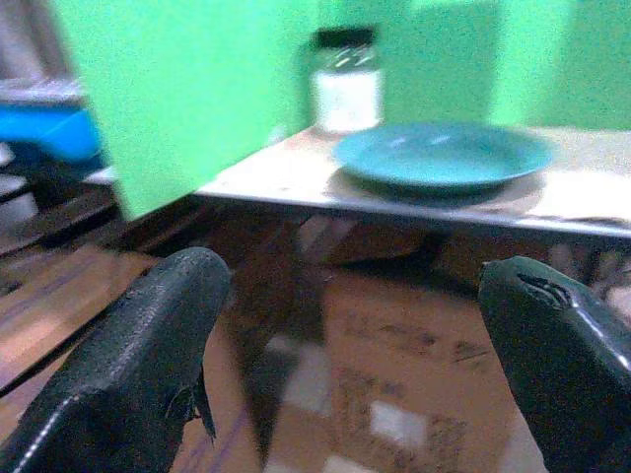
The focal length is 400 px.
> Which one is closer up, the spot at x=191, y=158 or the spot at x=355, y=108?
The spot at x=191, y=158 is the nearer one.
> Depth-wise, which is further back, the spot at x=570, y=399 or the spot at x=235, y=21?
The spot at x=235, y=21 lies farther out.
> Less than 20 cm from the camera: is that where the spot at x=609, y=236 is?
No
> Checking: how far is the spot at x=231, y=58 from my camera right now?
The spot at x=231, y=58 sits about 50.0 cm away.
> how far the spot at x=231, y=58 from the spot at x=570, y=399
Close to 52.2 cm.
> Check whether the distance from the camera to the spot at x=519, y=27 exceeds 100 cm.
No
